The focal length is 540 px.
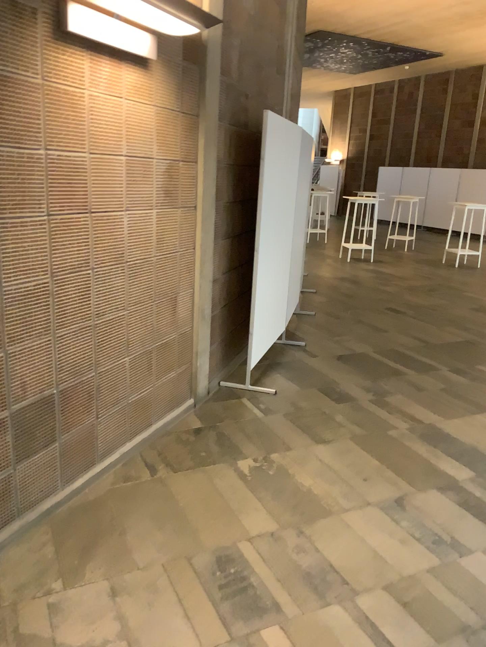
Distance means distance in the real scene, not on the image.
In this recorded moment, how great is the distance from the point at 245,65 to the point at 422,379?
2.75 m

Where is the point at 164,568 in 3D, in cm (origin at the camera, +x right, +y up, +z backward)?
(-32, -98, -213)

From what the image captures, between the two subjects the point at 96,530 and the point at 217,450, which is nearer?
the point at 96,530

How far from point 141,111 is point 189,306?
1.22m

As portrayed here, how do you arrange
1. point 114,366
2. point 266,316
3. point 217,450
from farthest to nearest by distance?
point 266,316
point 217,450
point 114,366

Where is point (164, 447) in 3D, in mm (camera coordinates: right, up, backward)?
(-456, -722, -3078)

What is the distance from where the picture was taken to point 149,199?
9.16ft

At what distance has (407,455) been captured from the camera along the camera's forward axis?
10.2ft

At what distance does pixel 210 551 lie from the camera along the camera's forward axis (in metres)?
2.25

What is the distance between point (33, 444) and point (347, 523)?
4.73 ft

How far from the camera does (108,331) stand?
2.65m

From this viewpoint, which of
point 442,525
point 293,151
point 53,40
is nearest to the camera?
point 53,40

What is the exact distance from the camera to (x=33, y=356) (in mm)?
2209

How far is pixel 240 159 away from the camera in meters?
4.03

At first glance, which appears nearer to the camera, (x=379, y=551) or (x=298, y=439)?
(x=379, y=551)

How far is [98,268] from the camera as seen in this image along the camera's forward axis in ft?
8.23

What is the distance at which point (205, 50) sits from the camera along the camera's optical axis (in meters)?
3.07

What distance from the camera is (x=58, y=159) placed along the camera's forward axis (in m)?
2.16

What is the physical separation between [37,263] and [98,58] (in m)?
0.92

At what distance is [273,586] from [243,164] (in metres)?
3.01

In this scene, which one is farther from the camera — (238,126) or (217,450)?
(238,126)

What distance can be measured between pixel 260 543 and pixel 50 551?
874 millimetres

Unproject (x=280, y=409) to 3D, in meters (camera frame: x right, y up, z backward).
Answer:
(0.25, -0.60, -3.67)
